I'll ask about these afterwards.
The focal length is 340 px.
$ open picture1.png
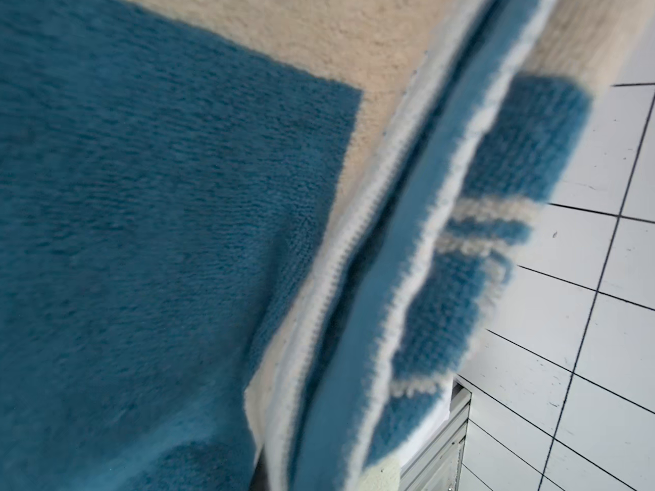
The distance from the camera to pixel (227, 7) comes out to 76 millimeters.
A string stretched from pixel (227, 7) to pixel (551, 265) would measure 340 millimeters.
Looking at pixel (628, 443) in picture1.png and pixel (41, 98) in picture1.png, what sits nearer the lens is pixel (41, 98) in picture1.png.
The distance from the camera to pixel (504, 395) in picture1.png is 400 millimeters.
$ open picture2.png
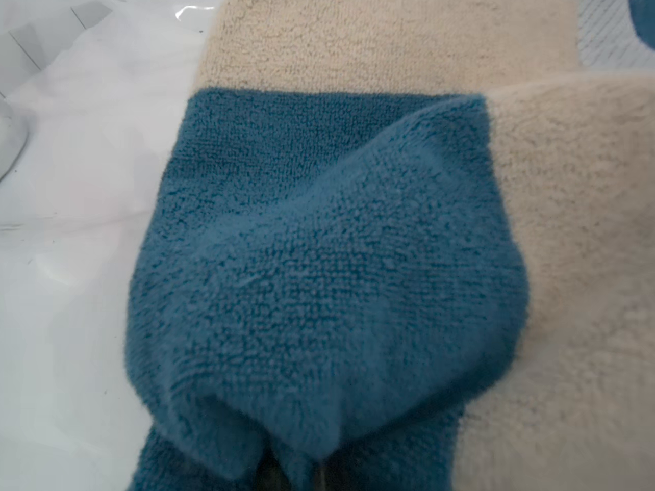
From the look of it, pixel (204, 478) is 82 millimeters from the camera.
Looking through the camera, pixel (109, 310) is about 156 millimeters away.
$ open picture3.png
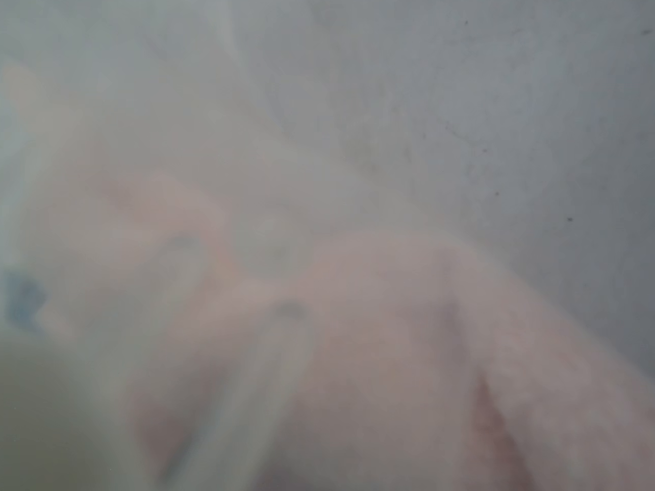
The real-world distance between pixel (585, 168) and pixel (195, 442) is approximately 154 millimeters.
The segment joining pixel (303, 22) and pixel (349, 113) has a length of 49 millimeters.
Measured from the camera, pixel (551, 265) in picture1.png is 324 millimeters away.
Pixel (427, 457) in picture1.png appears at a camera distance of 390 millimeters.
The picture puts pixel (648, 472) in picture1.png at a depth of 313 millimeters.
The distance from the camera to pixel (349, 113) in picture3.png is 134 millimeters.
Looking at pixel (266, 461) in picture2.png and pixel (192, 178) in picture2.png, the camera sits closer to pixel (266, 461) in picture2.png.
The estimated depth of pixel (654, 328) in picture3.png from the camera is 84 millimeters.
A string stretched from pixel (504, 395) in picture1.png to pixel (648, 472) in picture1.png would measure 120 millimeters.
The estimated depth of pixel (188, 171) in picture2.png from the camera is 108 millimeters.
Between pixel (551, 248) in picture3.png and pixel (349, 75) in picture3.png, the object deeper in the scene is pixel (349, 75) in picture3.png.
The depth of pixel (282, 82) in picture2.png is 123 millimeters.
